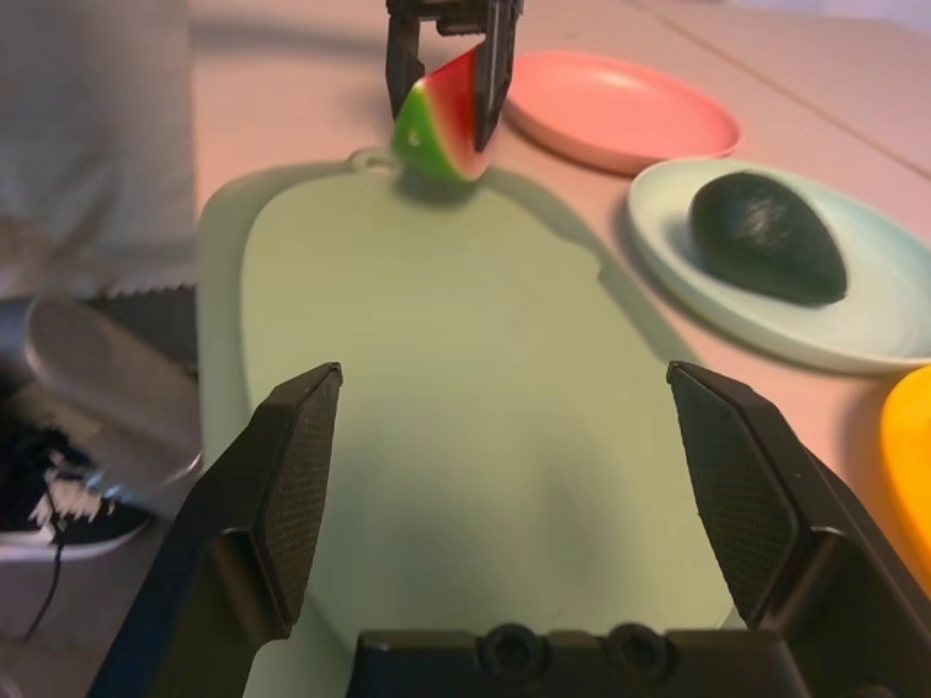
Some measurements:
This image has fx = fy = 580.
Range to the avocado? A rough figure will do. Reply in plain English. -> Measured from the camera, the avocado is 295 mm away.
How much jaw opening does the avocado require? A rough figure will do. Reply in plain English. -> Measured across, the avocado comes to 56 mm.
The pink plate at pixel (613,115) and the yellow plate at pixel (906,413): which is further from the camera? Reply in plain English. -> Looking at the pink plate at pixel (613,115) and the yellow plate at pixel (906,413), the one further back is the pink plate.
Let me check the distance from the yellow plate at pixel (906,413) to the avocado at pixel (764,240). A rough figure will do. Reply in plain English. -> The distance separating the yellow plate at pixel (906,413) and the avocado at pixel (764,240) is roughly 104 mm.
